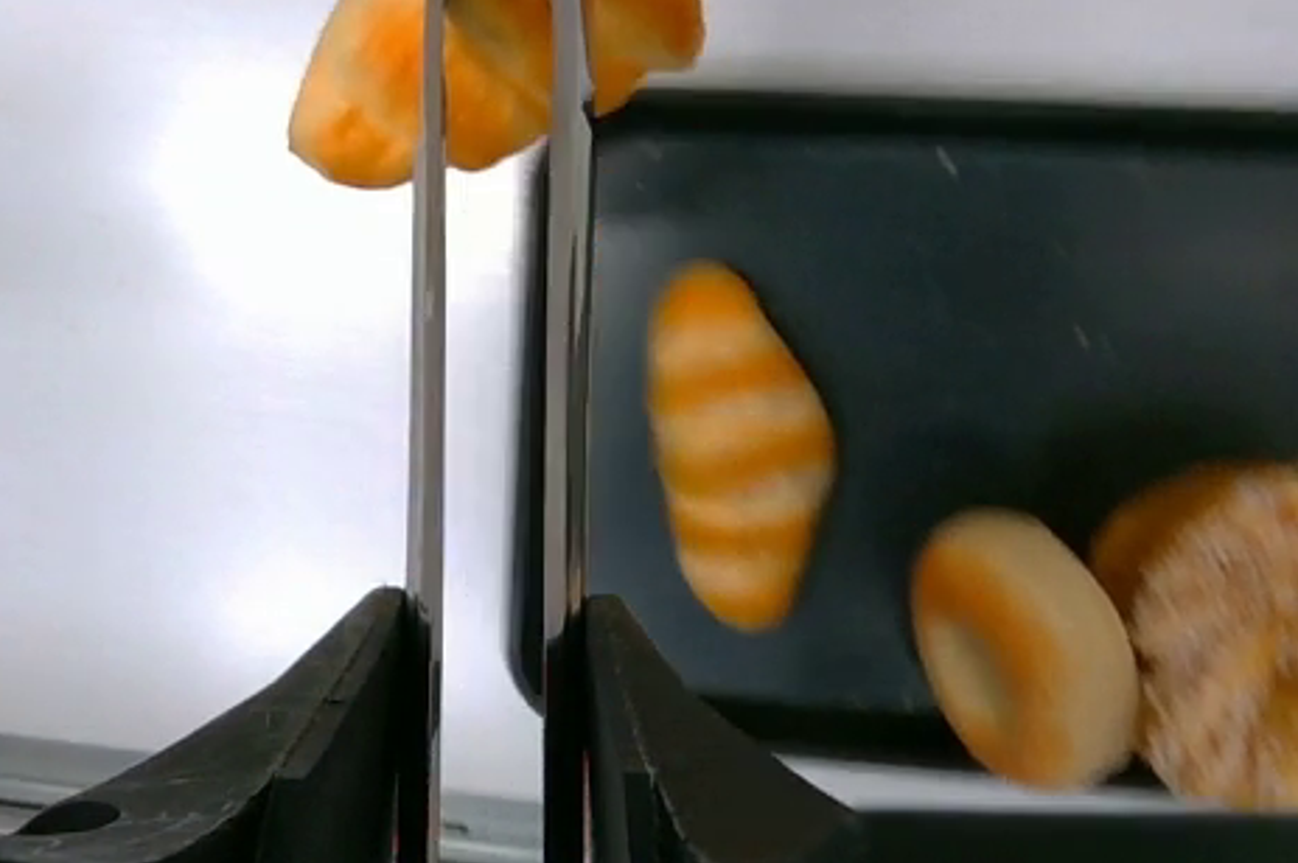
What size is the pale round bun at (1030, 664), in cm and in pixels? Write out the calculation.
Real size ≈ 9.4 cm
Endpoints: (970, 513), (1079, 786)
Size in the image = √((1079 - 970)² + (786 - 513)²) = 294 px
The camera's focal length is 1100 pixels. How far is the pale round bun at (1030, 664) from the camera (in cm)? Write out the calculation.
Depth = focal length · real size / size in the image = 1100 · 9.4 / 294 = 35.2 cm
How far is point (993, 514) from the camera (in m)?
0.41
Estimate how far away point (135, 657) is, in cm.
47.1
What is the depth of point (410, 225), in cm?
41.6
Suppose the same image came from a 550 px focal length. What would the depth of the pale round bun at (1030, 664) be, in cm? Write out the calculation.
Depth = focal length · real size / size in the image = 550 · 9.4 / 294 = 17.6 cm
